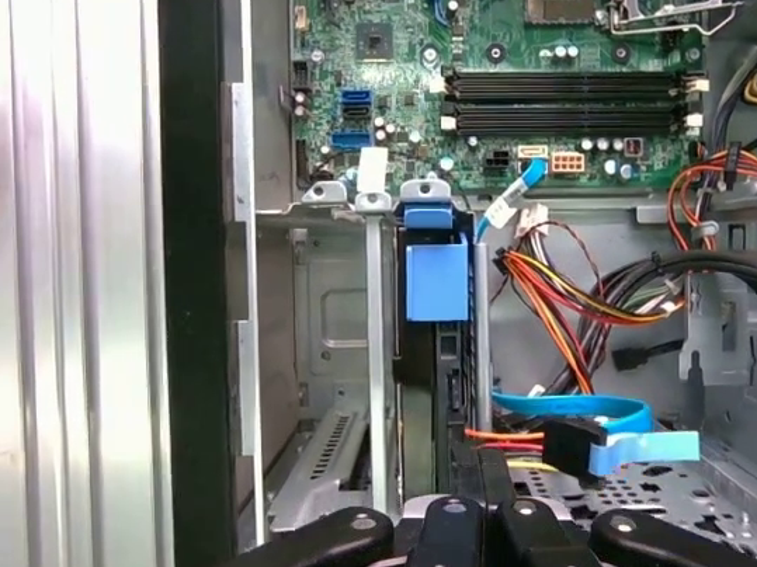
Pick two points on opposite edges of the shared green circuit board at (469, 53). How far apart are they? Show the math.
Actual span ≈ 24.1 cm
Endpoints: (294, 53), (702, 53)
Apparent span = 702 - 294 = 408 px
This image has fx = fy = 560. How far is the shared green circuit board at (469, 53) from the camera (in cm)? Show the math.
Depth = focal length * actual span / apparent span = 560 * 24.1 / 408 = 33.1 cm
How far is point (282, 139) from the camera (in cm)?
30.9
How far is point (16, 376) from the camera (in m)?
0.34
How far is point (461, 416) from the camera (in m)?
0.20
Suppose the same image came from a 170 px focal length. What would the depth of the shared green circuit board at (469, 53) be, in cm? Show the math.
Depth = focal length * actual span / apparent span = 170 * 24.1 / 408 = 10.0 cm
